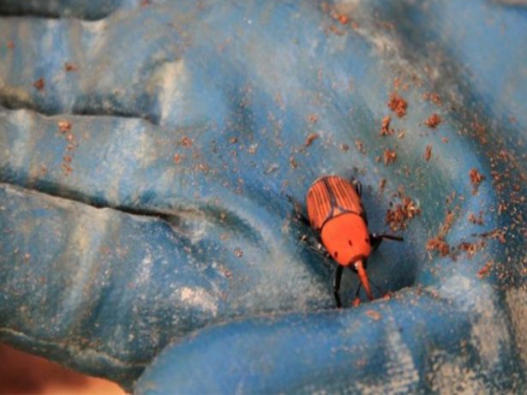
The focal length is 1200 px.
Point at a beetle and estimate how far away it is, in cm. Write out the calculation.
Pixel: (343, 227)
Endpoints: (326, 176), (370, 299)
Apparent size = sqrt((370 - 326)^2 + (299 - 176)^2) = 131 px
Physical size ≈ 3.3 cm
Distance = focal length * physical size / apparent size = 1200 * 3.3 / 131 = 30.2 cm
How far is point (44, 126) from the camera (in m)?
0.314
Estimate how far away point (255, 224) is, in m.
0.302
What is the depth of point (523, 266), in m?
0.287
